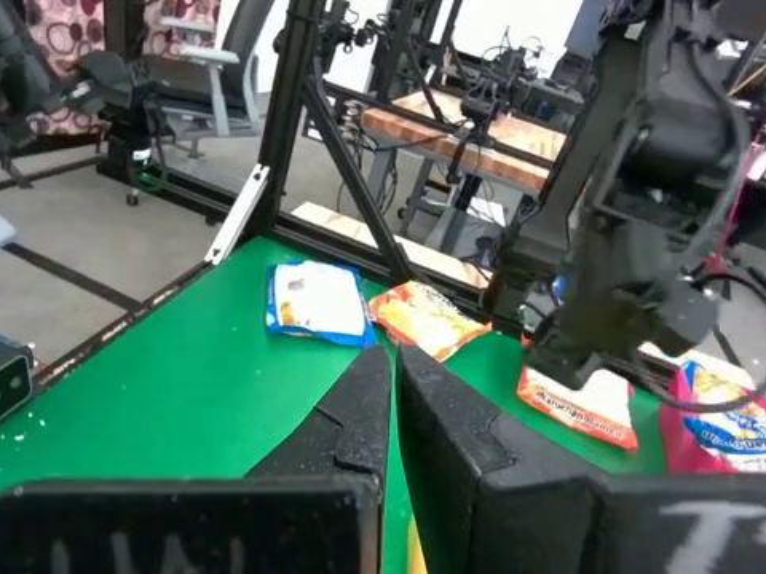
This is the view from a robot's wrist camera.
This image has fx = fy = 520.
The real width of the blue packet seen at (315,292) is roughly 11.6 cm.
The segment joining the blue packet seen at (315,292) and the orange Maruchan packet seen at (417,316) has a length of 12.4 cm.
